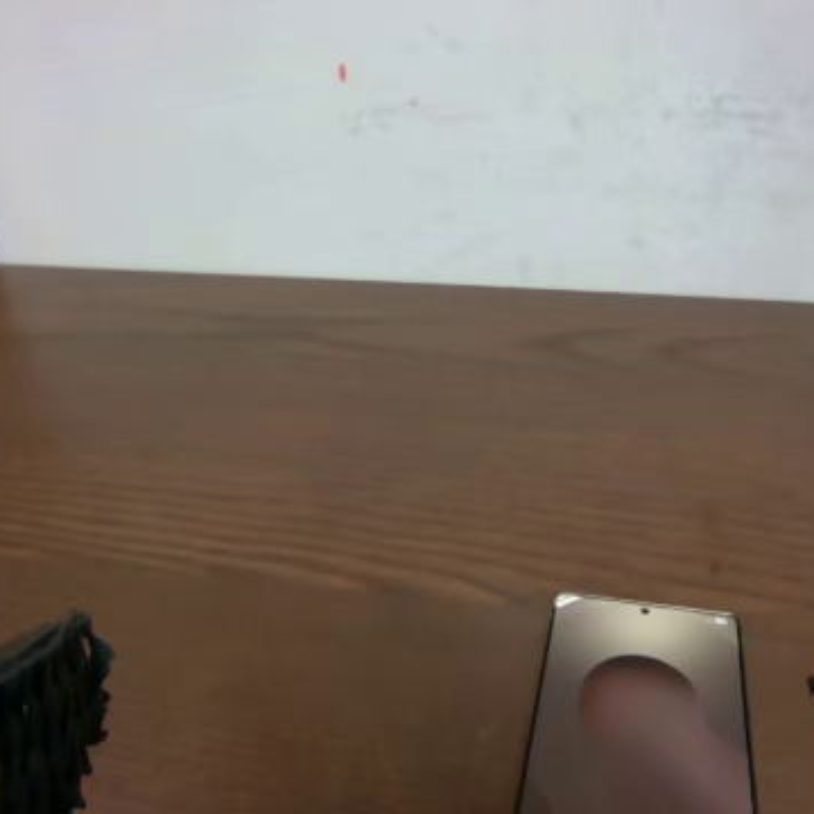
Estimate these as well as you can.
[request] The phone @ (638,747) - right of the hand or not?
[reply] Yes.
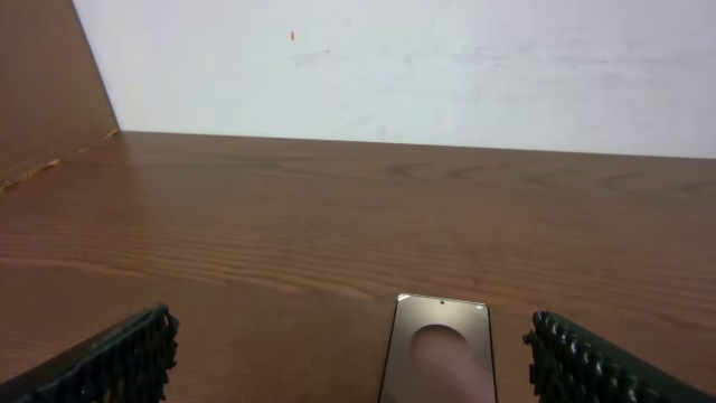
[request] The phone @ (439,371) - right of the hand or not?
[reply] Yes.
